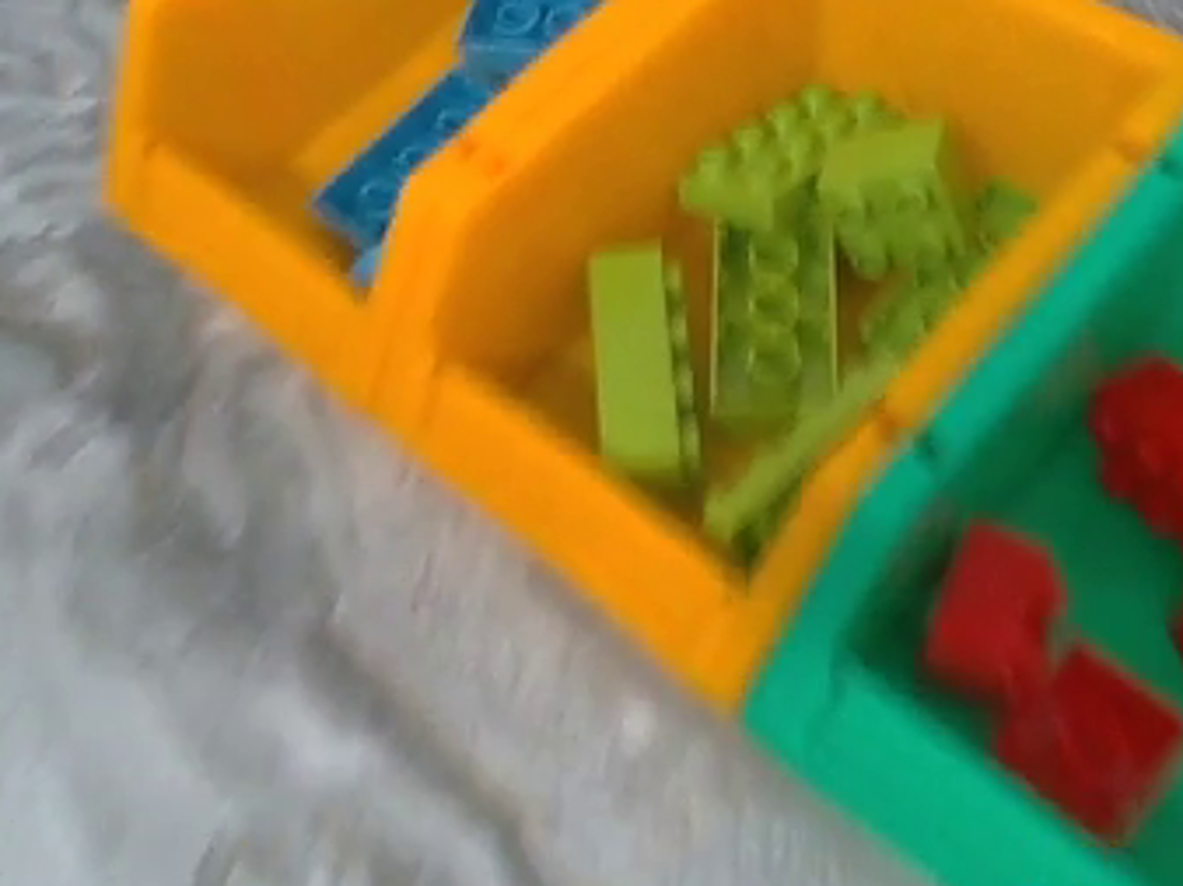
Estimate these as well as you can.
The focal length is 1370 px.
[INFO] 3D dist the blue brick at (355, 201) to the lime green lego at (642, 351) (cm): 11
